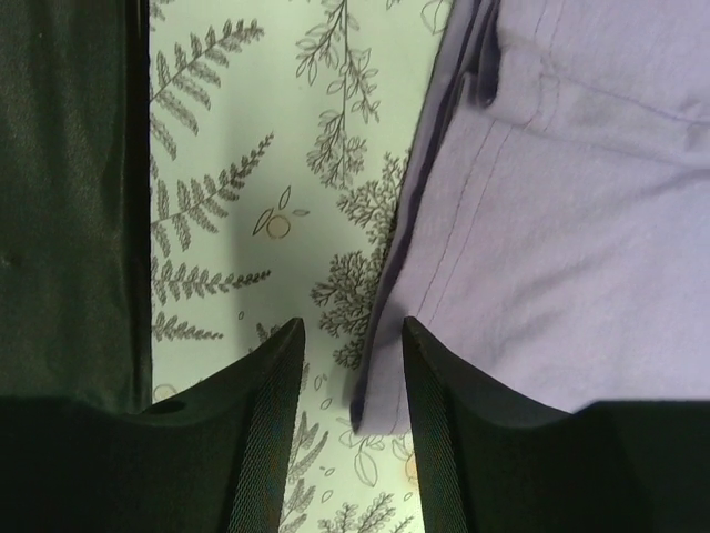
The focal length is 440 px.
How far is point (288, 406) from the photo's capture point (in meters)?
0.115

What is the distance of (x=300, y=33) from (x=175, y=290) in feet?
0.284

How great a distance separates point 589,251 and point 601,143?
0.040 metres

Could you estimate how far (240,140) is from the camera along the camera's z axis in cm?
12.8

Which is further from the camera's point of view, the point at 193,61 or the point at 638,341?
the point at 638,341

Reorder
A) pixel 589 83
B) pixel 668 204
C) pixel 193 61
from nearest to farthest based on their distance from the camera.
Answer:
1. pixel 193 61
2. pixel 589 83
3. pixel 668 204

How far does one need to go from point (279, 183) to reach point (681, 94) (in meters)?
0.141

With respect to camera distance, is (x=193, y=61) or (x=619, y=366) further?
(x=619, y=366)

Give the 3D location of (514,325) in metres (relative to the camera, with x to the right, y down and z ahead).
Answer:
(0.062, 0.021, 0.170)

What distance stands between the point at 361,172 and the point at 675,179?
119 millimetres

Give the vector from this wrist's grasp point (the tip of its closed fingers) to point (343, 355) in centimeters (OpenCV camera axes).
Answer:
(-0.3, 1.2, 1.2)

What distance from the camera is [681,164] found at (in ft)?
0.519

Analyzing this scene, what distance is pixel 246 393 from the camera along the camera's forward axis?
8.4 cm

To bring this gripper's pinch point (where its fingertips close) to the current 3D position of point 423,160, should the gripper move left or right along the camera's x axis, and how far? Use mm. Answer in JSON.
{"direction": "right", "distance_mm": 23}

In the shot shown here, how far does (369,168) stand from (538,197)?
0.198ft

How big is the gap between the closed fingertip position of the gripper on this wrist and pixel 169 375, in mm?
66

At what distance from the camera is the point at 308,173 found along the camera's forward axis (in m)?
0.136

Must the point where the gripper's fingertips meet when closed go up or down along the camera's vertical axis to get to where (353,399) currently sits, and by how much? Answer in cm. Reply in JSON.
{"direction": "down", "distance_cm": 3.0}

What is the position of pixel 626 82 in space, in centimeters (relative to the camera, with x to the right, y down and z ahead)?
(9.0, -6.3, 14.3)

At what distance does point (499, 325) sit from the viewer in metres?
0.169

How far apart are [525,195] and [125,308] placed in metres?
0.138

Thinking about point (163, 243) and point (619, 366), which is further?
point (619, 366)

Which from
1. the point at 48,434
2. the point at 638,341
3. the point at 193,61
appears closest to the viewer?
the point at 48,434

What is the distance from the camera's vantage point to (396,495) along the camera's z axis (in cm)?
19.2

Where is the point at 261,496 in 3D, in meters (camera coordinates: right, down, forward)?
(-0.018, 0.043, 0.083)

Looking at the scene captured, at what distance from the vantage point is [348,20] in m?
0.122

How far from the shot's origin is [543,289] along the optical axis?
0.546ft
